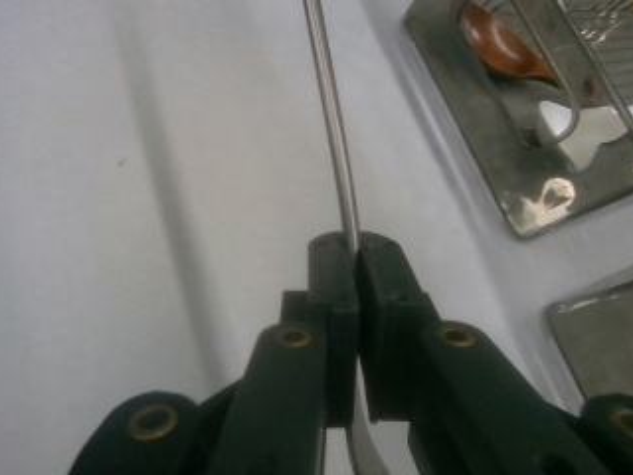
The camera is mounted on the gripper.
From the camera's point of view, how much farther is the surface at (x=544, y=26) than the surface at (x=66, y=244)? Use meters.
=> 0.026 meters
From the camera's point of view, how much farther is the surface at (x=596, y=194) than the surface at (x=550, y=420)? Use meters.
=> 0.129 meters
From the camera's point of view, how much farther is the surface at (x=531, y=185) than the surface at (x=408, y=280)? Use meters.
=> 0.123 meters
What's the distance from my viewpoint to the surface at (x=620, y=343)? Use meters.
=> 0.182 meters
